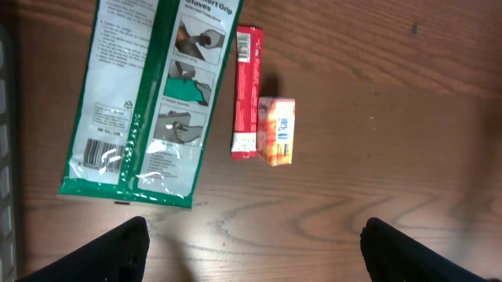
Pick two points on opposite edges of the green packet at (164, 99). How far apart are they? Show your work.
True size ~ 13.2 cm
Edges: (83, 83), (213, 109)
Apparent size = sqrt((213 - 83)**2 + (109 - 83)**2) = 133 px
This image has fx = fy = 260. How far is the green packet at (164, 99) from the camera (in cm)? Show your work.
Depth = focal length * true size / apparent size = 260 * 13.2 / 133 = 25.8 cm
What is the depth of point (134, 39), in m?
0.252
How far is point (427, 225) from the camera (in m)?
0.462
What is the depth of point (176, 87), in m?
0.272
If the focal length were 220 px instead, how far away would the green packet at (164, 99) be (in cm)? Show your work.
Depth = focal length * true size / apparent size = 220 * 13.2 / 133 = 21.8 cm
